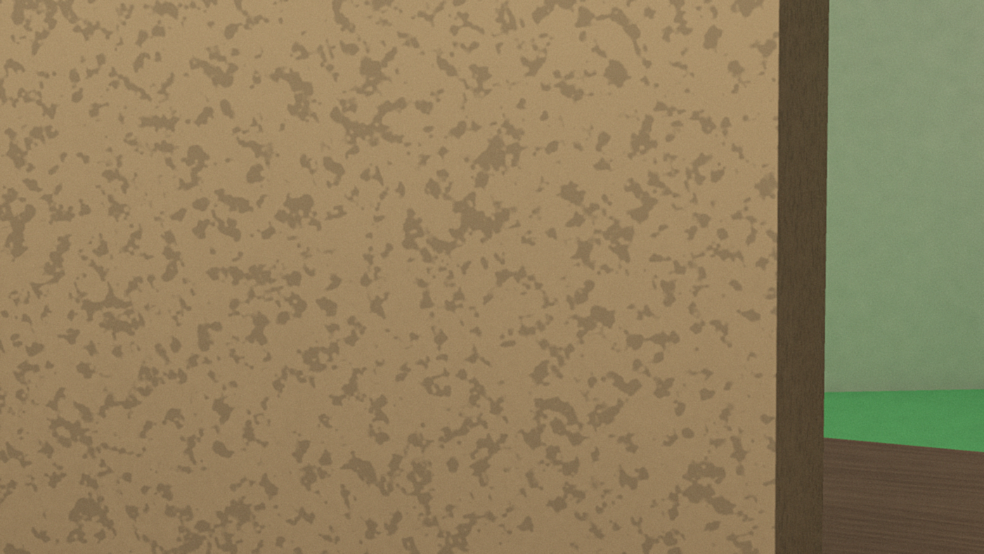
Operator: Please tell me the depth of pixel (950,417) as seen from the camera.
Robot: 3.77 meters
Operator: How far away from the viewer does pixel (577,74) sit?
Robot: 0.31 meters
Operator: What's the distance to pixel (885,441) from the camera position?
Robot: 3.61 meters
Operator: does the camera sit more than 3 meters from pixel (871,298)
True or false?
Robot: True
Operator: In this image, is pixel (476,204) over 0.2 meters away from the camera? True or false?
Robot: True
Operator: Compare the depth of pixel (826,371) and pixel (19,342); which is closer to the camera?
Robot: Pixel (19,342)
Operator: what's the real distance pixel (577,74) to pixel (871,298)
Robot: 3.71 meters
